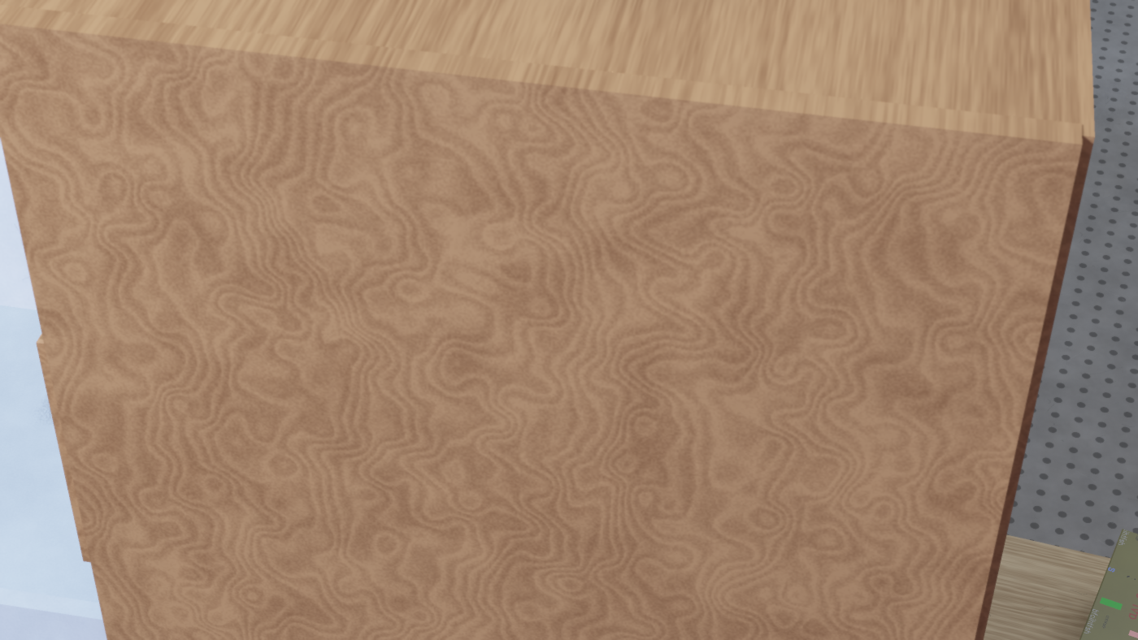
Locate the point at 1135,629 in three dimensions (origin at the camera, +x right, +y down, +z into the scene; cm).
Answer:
(33.1, 18.1, 113.8)

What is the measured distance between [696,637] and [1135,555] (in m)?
0.593

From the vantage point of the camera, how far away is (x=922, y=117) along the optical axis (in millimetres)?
530

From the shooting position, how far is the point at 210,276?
0.608m

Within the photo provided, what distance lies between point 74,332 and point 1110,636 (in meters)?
0.713

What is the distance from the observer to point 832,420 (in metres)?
0.598

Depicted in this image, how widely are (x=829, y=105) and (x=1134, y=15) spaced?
2982 millimetres

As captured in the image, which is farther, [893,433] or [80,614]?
[80,614]

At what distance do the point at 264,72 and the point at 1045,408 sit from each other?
2.143 m

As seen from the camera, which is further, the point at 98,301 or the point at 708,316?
the point at 98,301

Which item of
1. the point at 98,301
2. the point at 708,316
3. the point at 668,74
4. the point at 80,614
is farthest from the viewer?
the point at 80,614

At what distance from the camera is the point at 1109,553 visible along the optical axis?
2.366m

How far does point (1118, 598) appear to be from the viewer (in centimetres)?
115.7

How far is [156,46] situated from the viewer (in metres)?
0.556

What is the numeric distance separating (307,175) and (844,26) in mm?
163

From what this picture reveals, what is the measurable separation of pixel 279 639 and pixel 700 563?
0.168 meters

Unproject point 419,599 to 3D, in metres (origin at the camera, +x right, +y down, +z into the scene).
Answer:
(-0.053, 0.099, 0.687)

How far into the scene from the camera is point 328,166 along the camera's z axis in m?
0.572

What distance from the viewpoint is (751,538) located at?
0.637 metres

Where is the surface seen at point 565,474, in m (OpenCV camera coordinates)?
(-0.001, 0.050, 0.635)

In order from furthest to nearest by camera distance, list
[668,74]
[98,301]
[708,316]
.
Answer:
[98,301]
[708,316]
[668,74]

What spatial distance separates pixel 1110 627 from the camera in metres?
1.139
